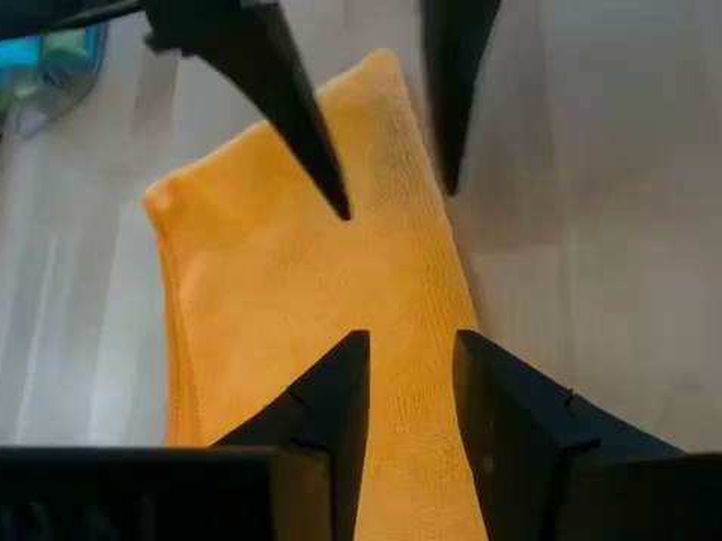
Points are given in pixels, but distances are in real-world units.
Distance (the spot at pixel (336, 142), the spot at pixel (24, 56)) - 30.8 centimeters.
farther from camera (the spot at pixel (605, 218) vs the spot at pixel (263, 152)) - The spot at pixel (263, 152).
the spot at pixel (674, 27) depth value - 16.0 centimeters.
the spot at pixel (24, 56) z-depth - 37.5 centimeters.
